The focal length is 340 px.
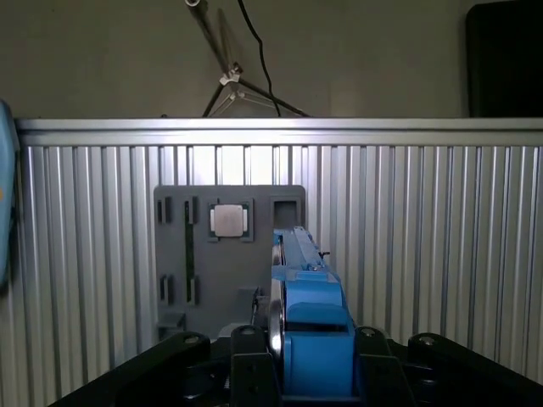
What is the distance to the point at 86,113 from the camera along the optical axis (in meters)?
1.253

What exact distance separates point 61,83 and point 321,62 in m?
0.980

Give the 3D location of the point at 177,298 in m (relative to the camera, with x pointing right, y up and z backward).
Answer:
(-0.128, -0.125, -0.461)

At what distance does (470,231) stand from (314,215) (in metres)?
0.218

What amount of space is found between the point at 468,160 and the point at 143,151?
44.5 cm

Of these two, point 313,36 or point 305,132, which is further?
point 313,36

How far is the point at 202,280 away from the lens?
1.505 feet

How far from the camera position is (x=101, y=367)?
464 mm

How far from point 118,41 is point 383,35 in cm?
98.7

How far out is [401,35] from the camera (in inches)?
48.57

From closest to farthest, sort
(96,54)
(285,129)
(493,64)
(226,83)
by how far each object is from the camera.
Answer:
(285,129)
(226,83)
(493,64)
(96,54)

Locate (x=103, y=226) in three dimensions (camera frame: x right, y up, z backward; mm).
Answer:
(-233, -26, -463)

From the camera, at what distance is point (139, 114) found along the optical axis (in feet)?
4.103

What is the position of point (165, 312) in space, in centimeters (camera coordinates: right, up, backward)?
(-14.4, -14.3, -46.0)

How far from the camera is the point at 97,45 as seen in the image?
4.100 ft

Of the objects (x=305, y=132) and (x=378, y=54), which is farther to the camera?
(x=378, y=54)

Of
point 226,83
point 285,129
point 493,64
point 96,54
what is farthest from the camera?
point 96,54

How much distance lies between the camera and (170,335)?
0.445 metres

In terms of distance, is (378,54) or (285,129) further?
(378,54)

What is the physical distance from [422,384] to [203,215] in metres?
0.372

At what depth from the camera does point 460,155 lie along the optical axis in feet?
1.504

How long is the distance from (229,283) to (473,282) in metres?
0.343

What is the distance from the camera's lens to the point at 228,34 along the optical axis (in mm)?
1228
